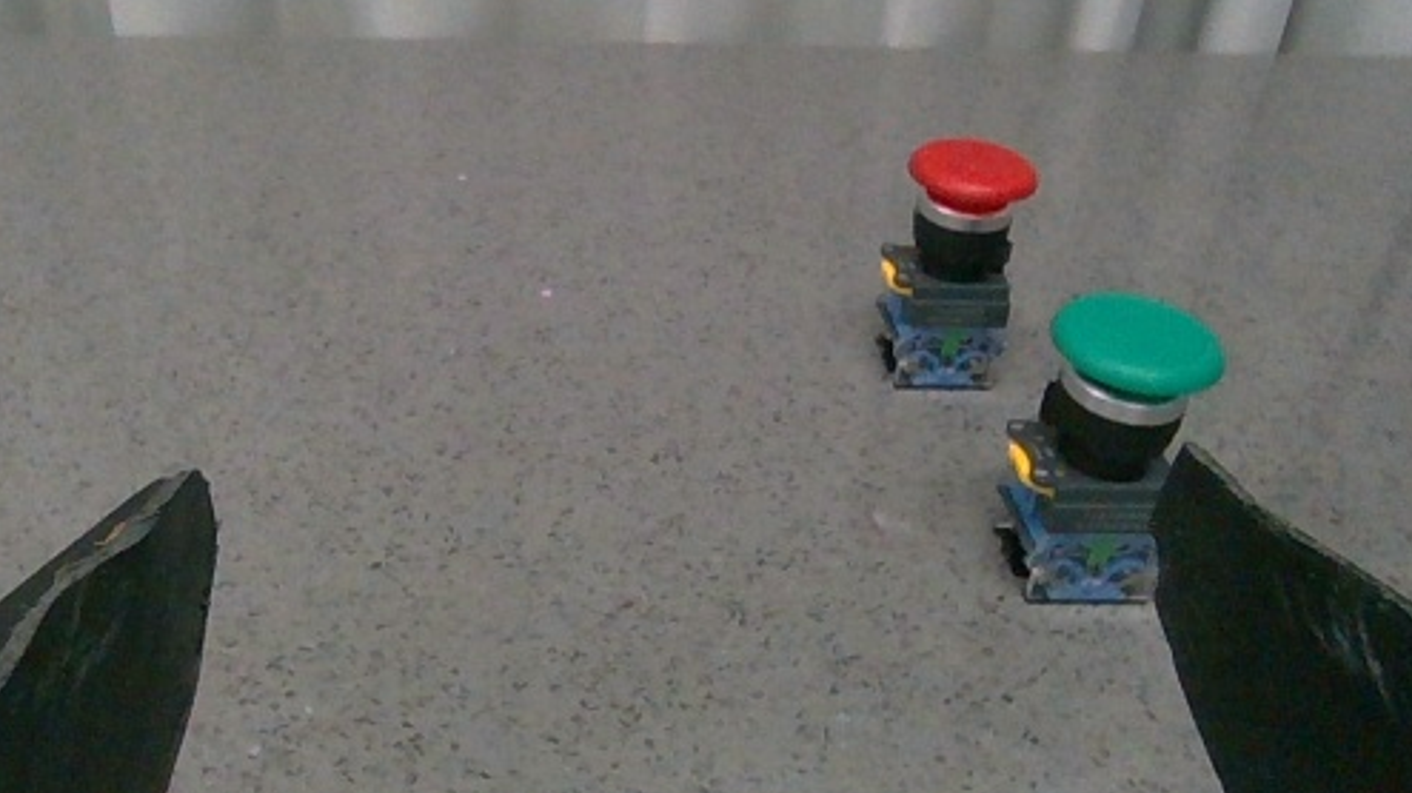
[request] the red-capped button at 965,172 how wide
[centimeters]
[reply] 3.6cm
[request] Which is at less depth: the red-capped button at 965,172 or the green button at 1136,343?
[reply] the green button
